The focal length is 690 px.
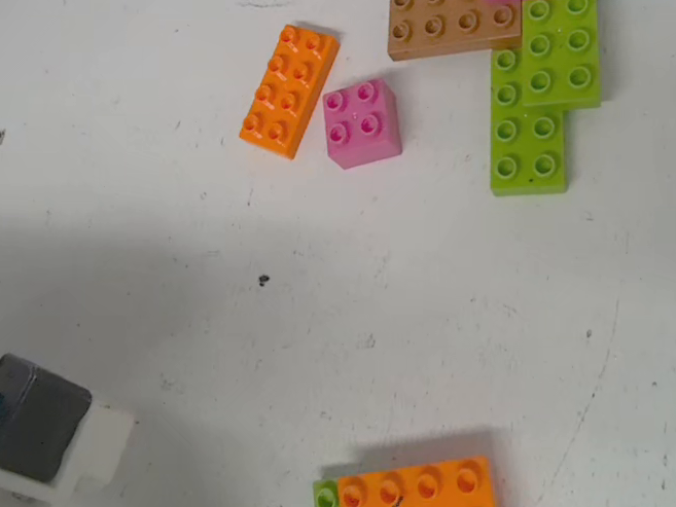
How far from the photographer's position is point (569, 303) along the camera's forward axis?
11.46 inches

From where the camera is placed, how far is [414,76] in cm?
32.4

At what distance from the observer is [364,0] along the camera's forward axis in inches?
13.30

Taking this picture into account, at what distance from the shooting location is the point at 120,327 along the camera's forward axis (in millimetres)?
346

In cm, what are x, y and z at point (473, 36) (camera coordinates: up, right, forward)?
(9.0, 5.9, 30.3)

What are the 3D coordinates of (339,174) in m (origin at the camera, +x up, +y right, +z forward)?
(0.036, 0.000, 0.327)

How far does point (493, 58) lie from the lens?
309mm

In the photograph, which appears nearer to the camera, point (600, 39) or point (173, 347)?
point (600, 39)

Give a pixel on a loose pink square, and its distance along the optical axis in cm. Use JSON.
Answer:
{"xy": [360, 121], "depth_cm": 31.0}

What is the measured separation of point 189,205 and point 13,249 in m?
0.112

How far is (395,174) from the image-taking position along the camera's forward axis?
31.9 cm

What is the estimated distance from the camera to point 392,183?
0.319 m

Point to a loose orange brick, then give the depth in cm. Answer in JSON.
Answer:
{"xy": [287, 89], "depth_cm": 33.7}

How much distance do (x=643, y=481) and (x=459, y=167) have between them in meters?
0.129

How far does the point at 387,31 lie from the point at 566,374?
0.533 ft

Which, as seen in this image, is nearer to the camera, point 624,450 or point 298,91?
point 624,450

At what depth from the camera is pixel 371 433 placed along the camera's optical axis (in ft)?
1.000

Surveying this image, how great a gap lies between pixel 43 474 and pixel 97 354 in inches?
5.05
